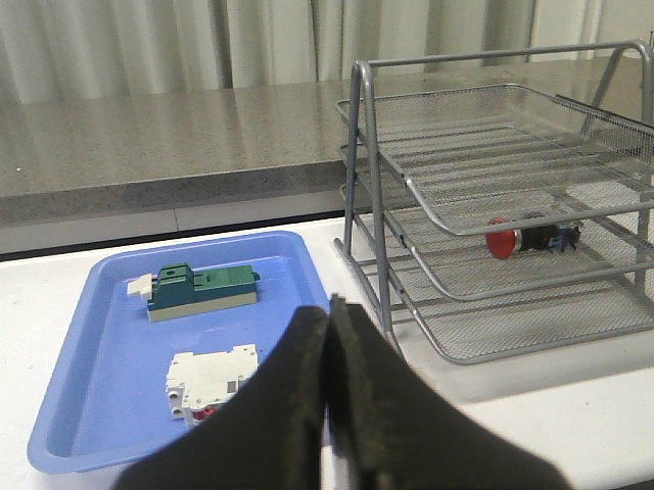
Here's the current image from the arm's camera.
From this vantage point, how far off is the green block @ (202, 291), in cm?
55.6 cm.
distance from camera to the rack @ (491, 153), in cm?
57.6 cm.
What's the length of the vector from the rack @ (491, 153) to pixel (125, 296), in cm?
46.1 cm.
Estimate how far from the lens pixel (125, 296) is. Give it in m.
0.602 m.
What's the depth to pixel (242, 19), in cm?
111.4 cm.
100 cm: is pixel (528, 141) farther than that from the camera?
Nope.
